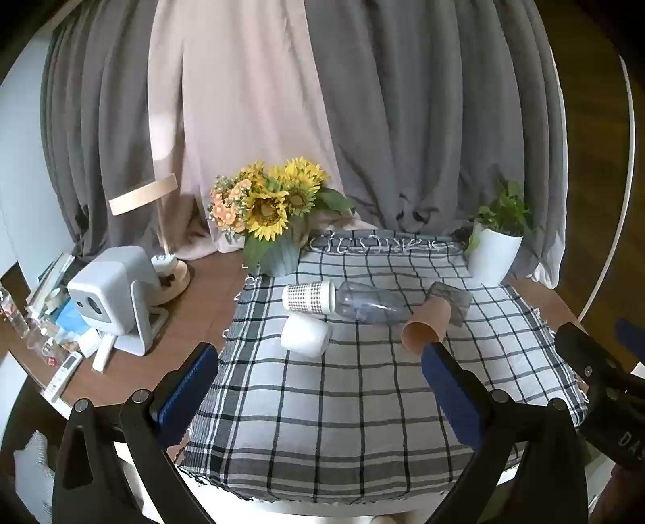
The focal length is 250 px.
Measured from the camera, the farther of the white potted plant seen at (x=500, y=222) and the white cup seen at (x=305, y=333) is the white potted plant.
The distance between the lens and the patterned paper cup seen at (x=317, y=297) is 18 inches.
